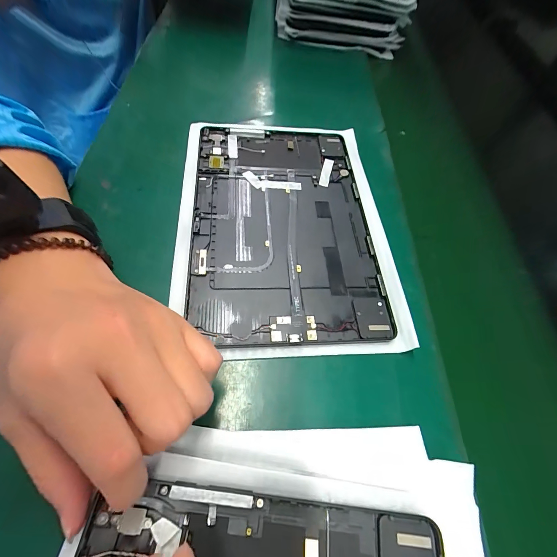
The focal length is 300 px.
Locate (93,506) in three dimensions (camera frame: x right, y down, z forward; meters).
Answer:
(-0.085, 0.105, 0.138)

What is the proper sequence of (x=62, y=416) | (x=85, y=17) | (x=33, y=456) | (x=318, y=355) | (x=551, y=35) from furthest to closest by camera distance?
(x=551, y=35) → (x=85, y=17) → (x=318, y=355) → (x=33, y=456) → (x=62, y=416)

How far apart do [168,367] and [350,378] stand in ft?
0.460

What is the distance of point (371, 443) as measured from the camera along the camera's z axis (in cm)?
18.4

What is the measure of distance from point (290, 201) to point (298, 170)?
4.6 cm

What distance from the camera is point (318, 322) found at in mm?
242

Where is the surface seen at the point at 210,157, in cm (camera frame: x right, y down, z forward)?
(-7.3, -12.9, 32.1)

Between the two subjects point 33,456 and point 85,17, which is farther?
point 85,17

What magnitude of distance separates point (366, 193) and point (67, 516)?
1.056 feet

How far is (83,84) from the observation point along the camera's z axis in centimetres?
53.5

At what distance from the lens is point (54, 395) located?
109mm

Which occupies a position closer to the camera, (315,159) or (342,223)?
(342,223)

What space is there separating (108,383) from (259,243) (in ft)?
0.592

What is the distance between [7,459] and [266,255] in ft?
0.726

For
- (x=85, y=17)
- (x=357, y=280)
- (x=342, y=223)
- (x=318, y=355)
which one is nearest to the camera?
(x=318, y=355)

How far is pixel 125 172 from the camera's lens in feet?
1.001

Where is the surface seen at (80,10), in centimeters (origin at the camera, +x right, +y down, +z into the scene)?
(-29.1, -39.4, 44.2)

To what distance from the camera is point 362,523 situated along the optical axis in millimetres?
150

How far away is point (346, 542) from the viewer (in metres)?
0.146

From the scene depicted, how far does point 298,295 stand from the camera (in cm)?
25.4

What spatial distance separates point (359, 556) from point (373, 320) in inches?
5.83

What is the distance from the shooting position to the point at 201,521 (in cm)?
14.2

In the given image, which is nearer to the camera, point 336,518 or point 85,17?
point 336,518
